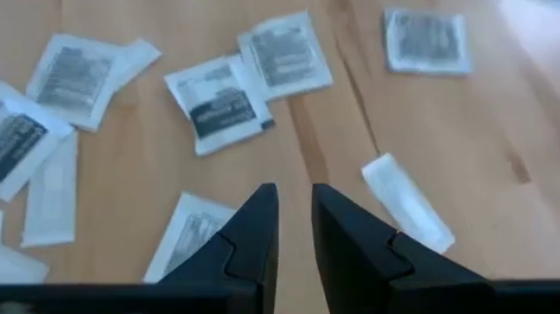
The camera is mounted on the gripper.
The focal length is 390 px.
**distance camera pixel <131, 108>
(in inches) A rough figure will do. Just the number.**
9

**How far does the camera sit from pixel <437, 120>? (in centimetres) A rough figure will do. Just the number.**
24

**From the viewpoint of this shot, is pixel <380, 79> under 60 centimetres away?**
Yes.

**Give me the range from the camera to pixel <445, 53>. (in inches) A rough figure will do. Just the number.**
10

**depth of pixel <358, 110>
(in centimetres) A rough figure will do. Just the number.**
24

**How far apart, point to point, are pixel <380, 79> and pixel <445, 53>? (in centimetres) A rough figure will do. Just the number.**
5

